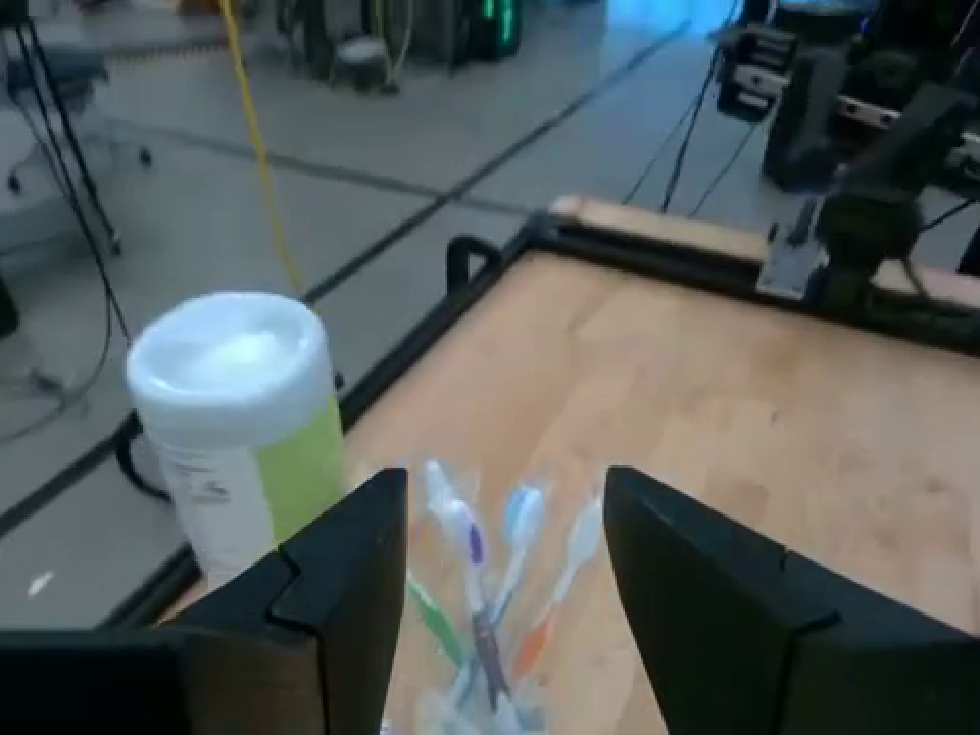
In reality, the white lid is 10 centimeters wide.
